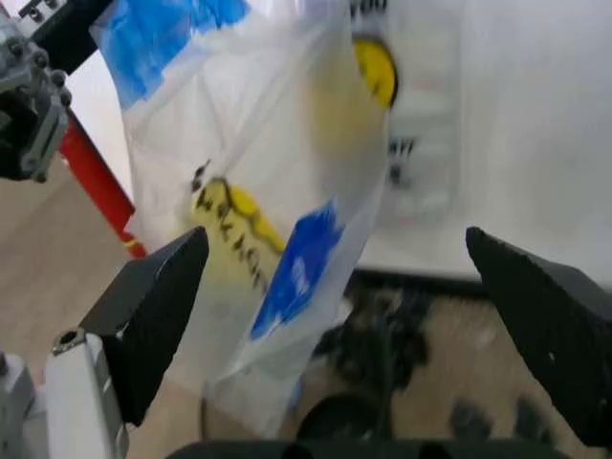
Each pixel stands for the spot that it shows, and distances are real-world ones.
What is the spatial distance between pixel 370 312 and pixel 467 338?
7.15 inches

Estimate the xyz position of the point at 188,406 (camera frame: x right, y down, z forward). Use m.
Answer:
(-0.255, 0.292, 0.689)

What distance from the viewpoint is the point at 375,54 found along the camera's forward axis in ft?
1.353

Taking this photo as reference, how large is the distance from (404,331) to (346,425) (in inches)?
6.81

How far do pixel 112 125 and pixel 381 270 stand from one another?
69.1 centimetres

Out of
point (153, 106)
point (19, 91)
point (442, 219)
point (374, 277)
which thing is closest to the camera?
point (19, 91)

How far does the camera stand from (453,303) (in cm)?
60.8

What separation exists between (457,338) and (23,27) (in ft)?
2.095

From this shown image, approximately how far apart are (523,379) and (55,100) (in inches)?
25.22

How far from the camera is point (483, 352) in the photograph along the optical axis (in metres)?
0.542

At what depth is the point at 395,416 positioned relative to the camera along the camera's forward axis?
53.8cm

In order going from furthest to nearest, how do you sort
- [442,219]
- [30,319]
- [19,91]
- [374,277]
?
[30,319], [374,277], [442,219], [19,91]

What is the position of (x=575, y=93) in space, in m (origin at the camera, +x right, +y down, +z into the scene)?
(0.322, -0.123, 0.365)

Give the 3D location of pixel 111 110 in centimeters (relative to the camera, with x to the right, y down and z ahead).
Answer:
(-45.2, -21.4, 72.6)

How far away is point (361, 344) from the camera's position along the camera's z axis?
621 mm

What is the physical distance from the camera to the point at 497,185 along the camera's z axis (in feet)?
1.514

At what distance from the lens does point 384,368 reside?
1.894 feet

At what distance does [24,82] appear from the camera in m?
0.171

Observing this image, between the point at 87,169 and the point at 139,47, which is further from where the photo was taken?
the point at 87,169

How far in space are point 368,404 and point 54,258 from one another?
1395 millimetres

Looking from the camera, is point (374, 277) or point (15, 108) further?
point (374, 277)

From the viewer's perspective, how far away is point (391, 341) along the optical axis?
602mm
